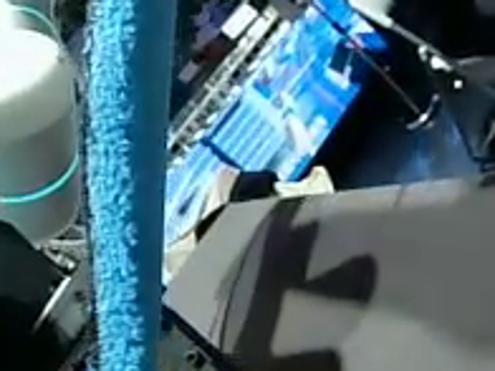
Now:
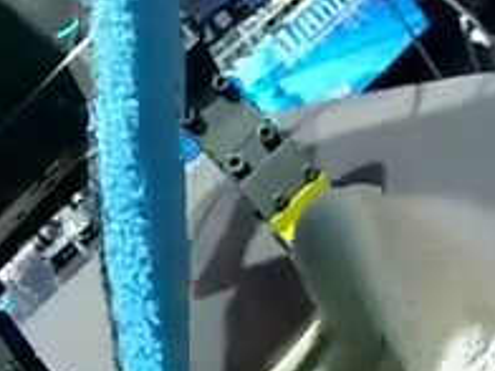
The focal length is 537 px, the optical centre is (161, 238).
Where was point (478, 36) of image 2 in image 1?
[438, 63]
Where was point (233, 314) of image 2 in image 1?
out of view
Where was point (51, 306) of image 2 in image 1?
out of view
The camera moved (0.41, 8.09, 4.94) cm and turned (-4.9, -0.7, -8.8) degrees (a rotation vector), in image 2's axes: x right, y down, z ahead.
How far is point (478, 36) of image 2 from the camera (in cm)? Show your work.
Same point in image 1: (438, 63)
Lens distortion: too large to triangulate
Depth by eye ≈ 127.2 cm
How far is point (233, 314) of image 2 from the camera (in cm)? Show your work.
Same point in image 1: out of view, so can't triangulate
Depth by eye ≈ 37.6 cm
